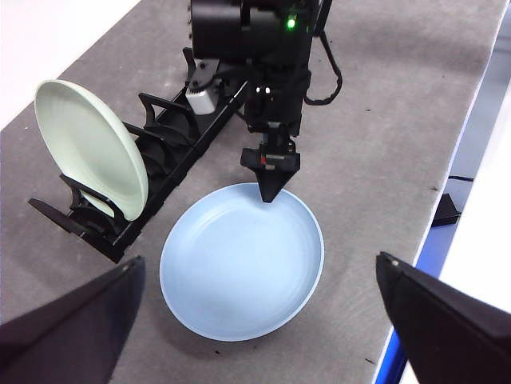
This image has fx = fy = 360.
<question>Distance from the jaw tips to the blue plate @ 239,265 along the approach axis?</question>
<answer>10.7 inches</answer>
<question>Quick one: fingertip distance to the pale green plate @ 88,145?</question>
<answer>17.2 inches</answer>
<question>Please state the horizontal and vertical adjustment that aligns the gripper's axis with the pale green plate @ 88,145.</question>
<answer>9.2 inches to the left, then 1.6 inches down</answer>
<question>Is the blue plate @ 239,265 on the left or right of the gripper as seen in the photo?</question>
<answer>left</answer>
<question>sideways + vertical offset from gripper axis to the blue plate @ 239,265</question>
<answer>1.1 inches to the left, then 6.6 inches down</answer>
